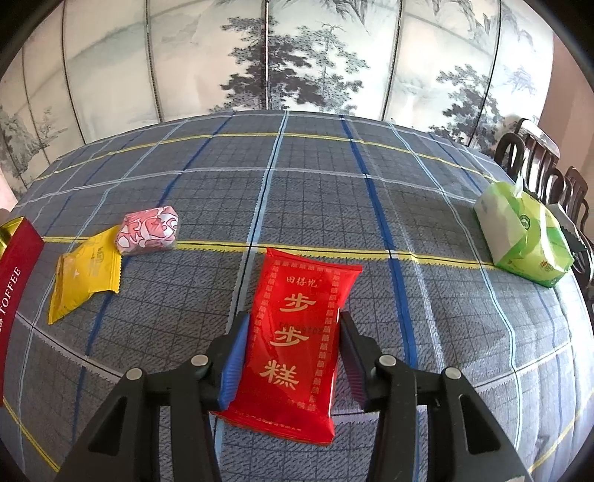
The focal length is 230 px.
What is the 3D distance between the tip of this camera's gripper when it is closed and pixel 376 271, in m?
0.068

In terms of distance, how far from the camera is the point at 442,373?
0.203 ft

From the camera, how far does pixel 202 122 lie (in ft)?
1.152

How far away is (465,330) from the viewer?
4.75 inches

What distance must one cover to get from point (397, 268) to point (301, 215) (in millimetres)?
87

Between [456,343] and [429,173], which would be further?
[429,173]

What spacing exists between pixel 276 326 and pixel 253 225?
9.3 centimetres

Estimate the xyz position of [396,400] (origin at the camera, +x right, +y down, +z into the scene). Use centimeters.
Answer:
(3.1, 4.3, 5.3)

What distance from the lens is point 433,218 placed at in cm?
19.5

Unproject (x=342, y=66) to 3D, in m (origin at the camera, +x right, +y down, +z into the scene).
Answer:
(0.188, -0.713, 0.621)

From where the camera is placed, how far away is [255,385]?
3.58 inches

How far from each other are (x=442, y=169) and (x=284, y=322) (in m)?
0.329

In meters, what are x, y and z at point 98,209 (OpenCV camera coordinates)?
(-0.230, -0.056, 0.194)

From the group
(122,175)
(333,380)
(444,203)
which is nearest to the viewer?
(333,380)

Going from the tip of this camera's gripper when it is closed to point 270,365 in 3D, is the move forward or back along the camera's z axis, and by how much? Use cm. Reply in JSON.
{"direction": "back", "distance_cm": 3.2}

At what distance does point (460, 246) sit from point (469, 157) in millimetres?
340

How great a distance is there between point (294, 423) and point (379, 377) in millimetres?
44

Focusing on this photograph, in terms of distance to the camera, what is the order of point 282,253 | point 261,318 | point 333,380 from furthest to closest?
point 282,253
point 261,318
point 333,380

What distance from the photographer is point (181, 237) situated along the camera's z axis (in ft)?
0.550

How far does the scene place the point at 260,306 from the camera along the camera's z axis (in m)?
0.118

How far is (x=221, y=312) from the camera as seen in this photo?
131 millimetres

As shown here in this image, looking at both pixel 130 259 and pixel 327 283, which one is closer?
pixel 327 283

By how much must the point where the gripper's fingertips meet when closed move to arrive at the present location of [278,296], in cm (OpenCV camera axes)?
(-0.9, -1.5, -0.8)

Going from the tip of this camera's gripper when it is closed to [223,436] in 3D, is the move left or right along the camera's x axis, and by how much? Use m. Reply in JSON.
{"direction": "left", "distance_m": 0.036}

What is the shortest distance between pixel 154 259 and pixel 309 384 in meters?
0.141

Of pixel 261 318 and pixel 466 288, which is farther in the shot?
pixel 466 288

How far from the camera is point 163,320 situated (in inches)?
4.88
